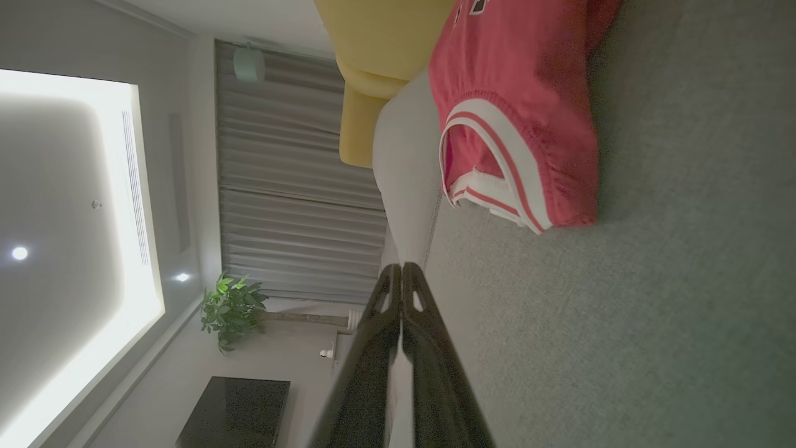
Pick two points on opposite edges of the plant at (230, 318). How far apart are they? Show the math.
Real span ≈ 76.9 cm
Opposite edges: (224, 353), (238, 281)
Span in pixels = √((238 - 224)² + (353 - 281)²) = 73 px
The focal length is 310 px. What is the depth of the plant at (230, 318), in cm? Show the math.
Depth = focal length · real span / span in pixels = 310 · 76.9 / 73 = 326.6 cm
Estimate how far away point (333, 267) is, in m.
4.217
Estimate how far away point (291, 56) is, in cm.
324.8
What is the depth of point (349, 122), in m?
2.724
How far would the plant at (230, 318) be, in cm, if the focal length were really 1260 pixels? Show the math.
Depth = focal length · real span / span in pixels = 1260 · 76.9 / 73 = 1327.3 cm
